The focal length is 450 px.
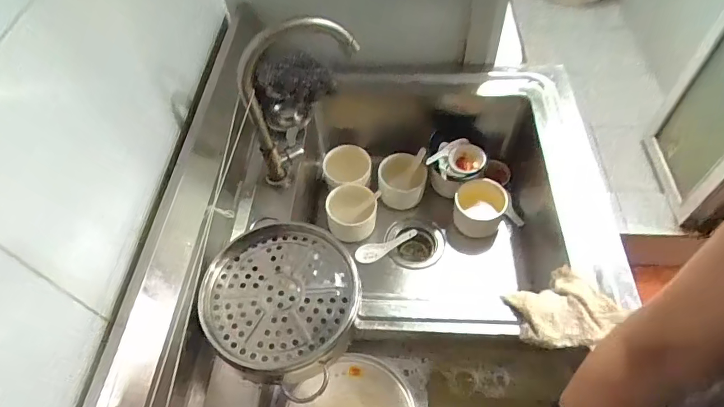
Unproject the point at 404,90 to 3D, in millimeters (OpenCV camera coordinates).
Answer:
(78, -207, 818)

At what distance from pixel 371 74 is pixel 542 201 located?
41.7 centimetres

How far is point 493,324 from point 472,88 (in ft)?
1.528

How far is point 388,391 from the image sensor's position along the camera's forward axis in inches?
23.45

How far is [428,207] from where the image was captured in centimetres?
91.0

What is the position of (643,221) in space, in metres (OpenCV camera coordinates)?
(0.808, 0.052, 1.279)

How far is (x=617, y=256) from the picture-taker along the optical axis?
4.482 feet

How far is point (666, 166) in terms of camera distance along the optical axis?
1.339m

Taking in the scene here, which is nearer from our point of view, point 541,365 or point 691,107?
point 541,365

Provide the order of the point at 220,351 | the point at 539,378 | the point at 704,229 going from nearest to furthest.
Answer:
1. the point at 220,351
2. the point at 539,378
3. the point at 704,229

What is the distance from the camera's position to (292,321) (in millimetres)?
530

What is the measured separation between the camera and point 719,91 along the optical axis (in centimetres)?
124.1

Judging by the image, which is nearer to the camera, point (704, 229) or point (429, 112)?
point (429, 112)

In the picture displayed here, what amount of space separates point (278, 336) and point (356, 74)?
0.492 metres

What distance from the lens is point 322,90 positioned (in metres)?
0.783

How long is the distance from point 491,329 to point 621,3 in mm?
1557

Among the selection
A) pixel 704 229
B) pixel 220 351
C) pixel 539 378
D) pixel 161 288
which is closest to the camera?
pixel 220 351

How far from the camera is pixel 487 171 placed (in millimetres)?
889

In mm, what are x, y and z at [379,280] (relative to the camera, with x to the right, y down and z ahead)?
(31, 139, 808)

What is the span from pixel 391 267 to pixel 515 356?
0.914 feet

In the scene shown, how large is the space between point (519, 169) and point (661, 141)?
2.429ft

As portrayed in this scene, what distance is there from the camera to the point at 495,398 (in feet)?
1.926

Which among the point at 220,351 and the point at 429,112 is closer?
the point at 220,351
